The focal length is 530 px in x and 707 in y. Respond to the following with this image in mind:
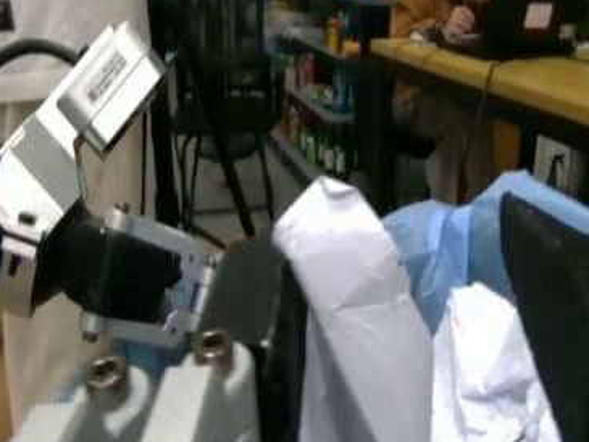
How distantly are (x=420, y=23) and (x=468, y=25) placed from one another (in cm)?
26.1

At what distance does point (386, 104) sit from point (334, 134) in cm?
91.5

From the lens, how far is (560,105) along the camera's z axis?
3.383 ft

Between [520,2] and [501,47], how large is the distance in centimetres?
10.3

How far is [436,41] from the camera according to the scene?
5.575 feet

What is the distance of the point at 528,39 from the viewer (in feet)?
4.759

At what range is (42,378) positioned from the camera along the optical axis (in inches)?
31.23

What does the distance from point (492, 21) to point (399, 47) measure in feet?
1.070

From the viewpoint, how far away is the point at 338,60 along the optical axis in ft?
8.702

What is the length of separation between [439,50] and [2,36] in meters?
1.232

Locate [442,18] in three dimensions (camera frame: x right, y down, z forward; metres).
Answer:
(0.553, -0.563, 1.879)

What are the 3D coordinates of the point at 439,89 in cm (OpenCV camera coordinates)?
(42.1, -28.5, 146.2)

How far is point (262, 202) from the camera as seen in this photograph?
277.5 centimetres

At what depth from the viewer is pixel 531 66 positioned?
133.6 cm

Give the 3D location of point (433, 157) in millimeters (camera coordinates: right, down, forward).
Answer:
(511, -177, 1857)

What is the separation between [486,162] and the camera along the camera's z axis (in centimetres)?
179.0

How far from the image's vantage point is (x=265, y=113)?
2.795 metres
